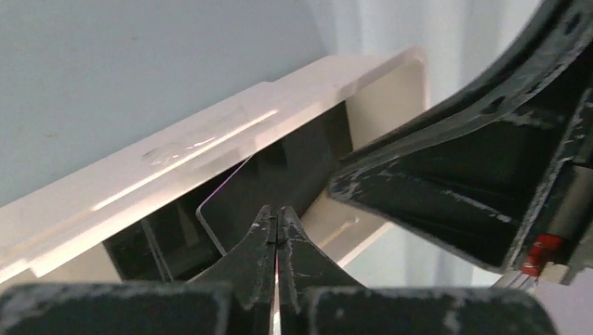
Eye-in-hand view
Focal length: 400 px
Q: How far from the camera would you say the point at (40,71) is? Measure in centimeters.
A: That's 15.4 centimeters.
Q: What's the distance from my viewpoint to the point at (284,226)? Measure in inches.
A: I'd estimate 4.6 inches.
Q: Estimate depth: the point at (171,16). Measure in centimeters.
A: About 18.1 centimeters from the camera.
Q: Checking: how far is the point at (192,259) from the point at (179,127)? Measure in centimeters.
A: Approximately 7.0 centimeters.
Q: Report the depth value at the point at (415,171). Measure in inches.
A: 6.5 inches from the camera.
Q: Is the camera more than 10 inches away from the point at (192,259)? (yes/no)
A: no
